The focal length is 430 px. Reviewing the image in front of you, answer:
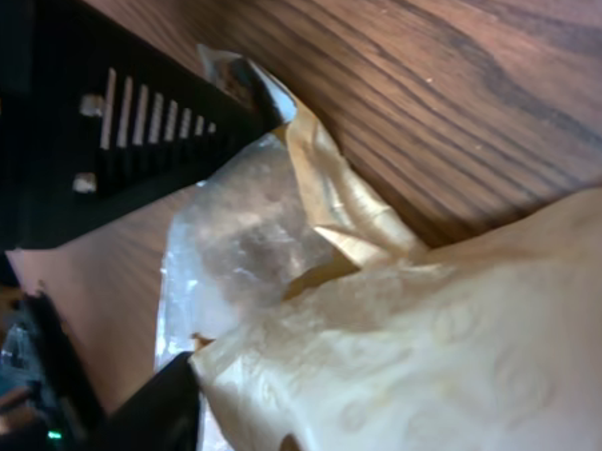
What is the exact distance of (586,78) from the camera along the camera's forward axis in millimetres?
92

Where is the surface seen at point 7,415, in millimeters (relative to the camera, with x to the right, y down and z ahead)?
(-229, 148, 348)

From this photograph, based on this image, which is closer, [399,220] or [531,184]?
[531,184]

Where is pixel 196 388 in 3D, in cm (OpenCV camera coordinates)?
(-2.0, 3.2, 8.7)

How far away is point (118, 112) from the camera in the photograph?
0.378ft

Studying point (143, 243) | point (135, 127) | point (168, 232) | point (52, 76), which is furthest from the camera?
point (143, 243)

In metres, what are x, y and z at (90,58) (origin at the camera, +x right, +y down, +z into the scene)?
(-0.050, -0.040, 0.103)

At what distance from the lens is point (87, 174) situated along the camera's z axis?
0.384ft

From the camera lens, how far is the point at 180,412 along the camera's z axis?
0.08 meters

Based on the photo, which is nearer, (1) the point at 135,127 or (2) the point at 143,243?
(1) the point at 135,127

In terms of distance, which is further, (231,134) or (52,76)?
(231,134)

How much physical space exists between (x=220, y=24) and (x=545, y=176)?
0.14 meters

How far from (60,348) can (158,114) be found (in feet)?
1.16

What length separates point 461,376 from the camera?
8.1 cm

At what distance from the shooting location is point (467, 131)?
11.3 centimetres

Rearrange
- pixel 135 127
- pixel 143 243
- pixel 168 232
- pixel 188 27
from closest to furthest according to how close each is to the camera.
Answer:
pixel 135 127, pixel 188 27, pixel 168 232, pixel 143 243

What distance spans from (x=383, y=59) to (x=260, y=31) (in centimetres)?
5.9

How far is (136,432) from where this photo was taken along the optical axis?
63mm

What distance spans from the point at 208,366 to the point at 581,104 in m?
0.10

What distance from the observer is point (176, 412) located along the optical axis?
0.08m

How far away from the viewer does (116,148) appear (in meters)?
0.12

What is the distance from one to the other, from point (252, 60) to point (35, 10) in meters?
0.09

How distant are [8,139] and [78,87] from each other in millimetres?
19
